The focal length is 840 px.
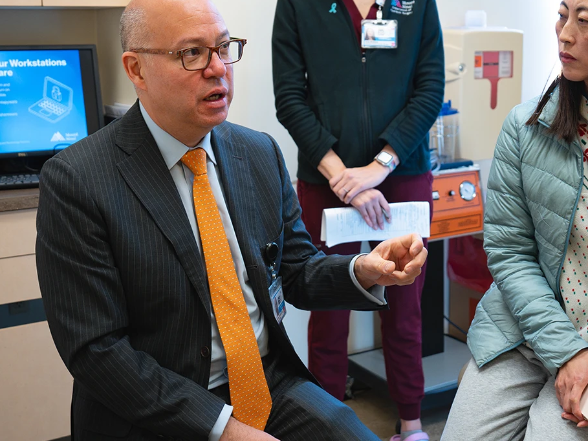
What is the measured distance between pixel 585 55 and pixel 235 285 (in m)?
0.83

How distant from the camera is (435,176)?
2.91 m

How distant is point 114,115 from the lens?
3.18 metres

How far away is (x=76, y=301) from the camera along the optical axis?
1.47 metres

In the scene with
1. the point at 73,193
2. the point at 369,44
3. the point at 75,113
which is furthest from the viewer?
the point at 75,113

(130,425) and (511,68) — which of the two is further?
(511,68)

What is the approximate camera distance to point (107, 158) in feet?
5.05

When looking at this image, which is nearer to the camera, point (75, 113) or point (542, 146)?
point (542, 146)

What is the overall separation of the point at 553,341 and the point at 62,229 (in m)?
0.92

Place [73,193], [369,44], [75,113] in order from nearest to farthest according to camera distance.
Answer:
[73,193]
[369,44]
[75,113]

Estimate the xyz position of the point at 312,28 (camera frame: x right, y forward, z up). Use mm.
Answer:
(56, 2447, 564)

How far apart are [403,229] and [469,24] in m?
1.07

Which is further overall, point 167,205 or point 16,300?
point 16,300

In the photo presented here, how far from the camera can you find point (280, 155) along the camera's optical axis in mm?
1791

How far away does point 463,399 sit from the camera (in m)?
1.66

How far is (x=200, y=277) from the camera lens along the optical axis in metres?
1.52

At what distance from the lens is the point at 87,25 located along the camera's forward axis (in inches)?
129

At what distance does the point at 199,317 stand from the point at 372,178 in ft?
3.36

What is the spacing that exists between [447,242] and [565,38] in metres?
1.80

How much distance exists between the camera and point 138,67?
5.05 ft

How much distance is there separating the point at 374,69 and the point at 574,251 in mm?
996

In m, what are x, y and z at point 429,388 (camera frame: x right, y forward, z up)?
(0.48, 2.97, -0.60)

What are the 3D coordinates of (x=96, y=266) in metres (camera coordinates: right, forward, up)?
(-0.33, 1.47, -0.08)
